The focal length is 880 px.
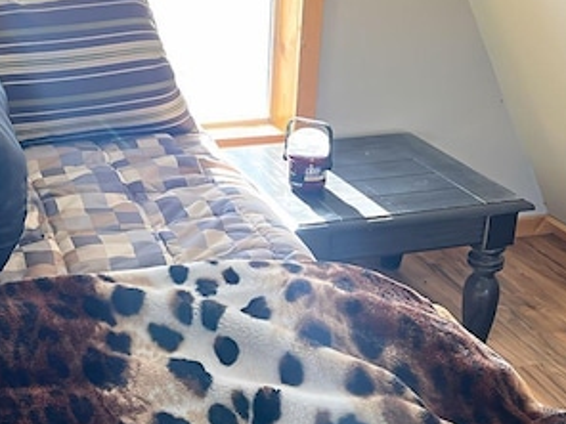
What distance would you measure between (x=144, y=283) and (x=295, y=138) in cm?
113

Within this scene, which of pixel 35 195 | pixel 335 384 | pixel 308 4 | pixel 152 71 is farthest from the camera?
pixel 308 4

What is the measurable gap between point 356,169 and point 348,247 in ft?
1.27

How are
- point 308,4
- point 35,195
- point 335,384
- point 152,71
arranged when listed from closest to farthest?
point 335,384 → point 35,195 → point 152,71 → point 308,4

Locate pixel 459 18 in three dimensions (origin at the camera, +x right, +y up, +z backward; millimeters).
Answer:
(553, 613, -2807)

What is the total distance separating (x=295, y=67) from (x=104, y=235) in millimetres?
1301

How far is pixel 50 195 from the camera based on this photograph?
66.6 inches

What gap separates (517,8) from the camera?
8.35 feet

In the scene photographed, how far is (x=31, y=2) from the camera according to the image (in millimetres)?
1957

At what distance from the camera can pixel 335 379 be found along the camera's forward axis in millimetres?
1059

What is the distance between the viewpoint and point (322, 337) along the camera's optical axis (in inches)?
44.1

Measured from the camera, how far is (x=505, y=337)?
8.34ft

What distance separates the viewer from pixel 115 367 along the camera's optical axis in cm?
105

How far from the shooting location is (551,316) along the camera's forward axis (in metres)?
2.67

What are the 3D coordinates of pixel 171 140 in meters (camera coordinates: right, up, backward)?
(-0.26, 0.16, -2.00)

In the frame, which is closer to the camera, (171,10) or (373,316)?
(373,316)

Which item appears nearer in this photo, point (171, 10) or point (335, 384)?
point (335, 384)

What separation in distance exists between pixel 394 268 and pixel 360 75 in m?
0.62

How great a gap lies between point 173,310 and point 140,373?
118mm

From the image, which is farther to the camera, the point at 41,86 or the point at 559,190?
the point at 559,190

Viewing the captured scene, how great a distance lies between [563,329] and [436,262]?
0.49m

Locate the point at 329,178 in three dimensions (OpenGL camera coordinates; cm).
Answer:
(12, 9, -227)

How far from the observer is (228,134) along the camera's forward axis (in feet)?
9.08
